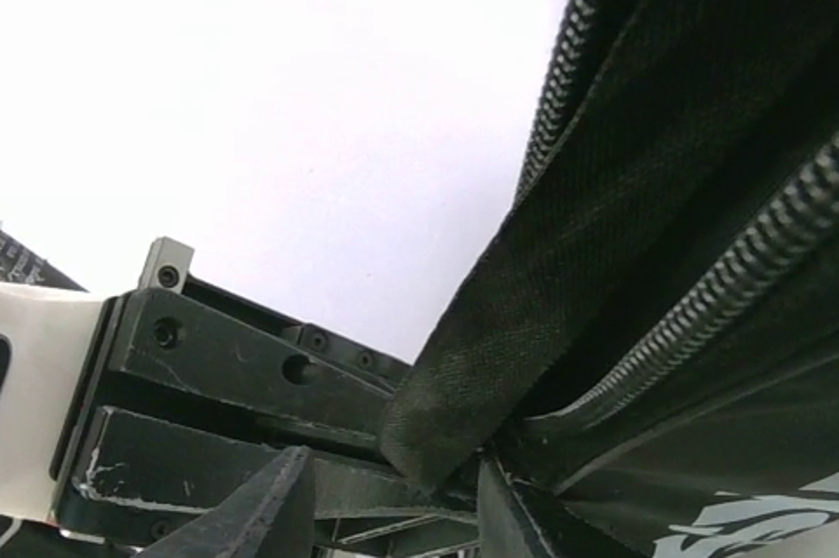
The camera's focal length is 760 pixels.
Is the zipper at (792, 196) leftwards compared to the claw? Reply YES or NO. NO.
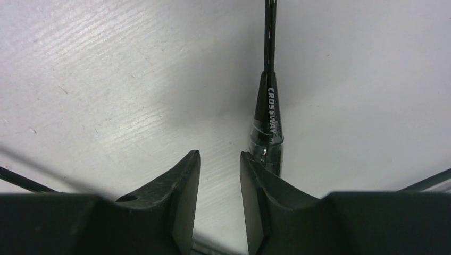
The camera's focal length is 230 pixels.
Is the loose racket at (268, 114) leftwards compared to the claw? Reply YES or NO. NO.
